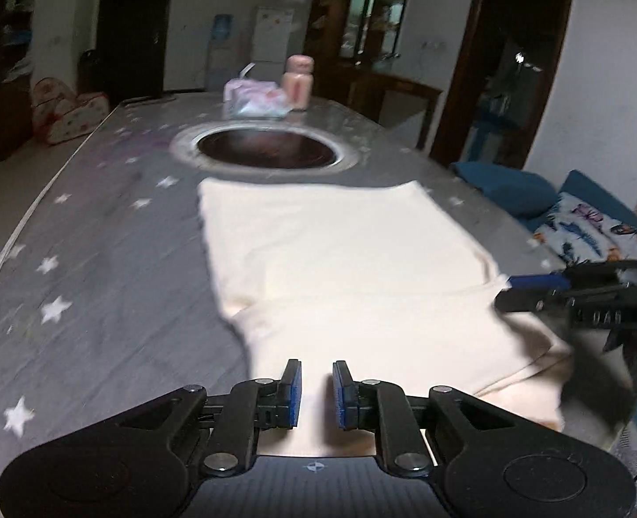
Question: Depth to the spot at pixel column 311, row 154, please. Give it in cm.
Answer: Around 52.5 cm.

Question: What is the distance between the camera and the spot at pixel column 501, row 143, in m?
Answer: Around 3.011 m.

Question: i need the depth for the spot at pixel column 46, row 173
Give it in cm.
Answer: Around 177.5 cm.

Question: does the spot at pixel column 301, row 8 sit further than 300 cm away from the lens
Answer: Yes.

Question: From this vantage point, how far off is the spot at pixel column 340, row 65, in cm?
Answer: Around 221.7 cm.

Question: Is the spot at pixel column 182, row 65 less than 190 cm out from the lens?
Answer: No.

